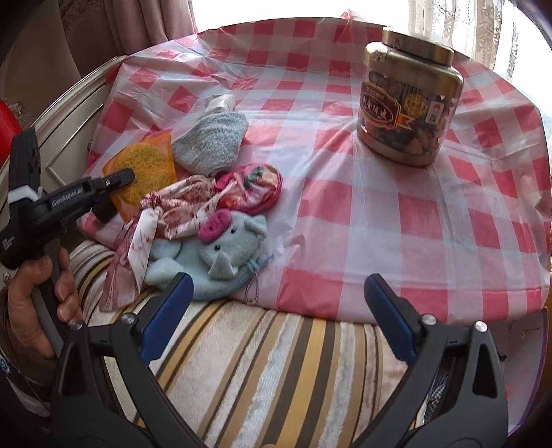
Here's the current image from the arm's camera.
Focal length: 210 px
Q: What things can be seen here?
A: There is a jar, a pile of soft fabric-like items, a pink checked cloth, a striped cloth, a hand holding a dark tool, and dark gripper fingers.
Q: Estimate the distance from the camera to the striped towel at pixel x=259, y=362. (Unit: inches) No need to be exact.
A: Around 4 inches
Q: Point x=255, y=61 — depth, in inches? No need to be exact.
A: Around 18 inches
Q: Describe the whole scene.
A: A pink checked cloth is spread out with a pile of soft, crumpled items on its left side and a jar with a gold lid near the back. A striped cloth lies in front, with dark gripper fingers reaching in from the bottom edge. At the left, a hand holds a dark tool with jaws near the pile.
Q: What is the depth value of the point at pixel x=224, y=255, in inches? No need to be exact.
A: Around 7 inches
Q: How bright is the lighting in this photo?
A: Bright, with a glare at the top right.
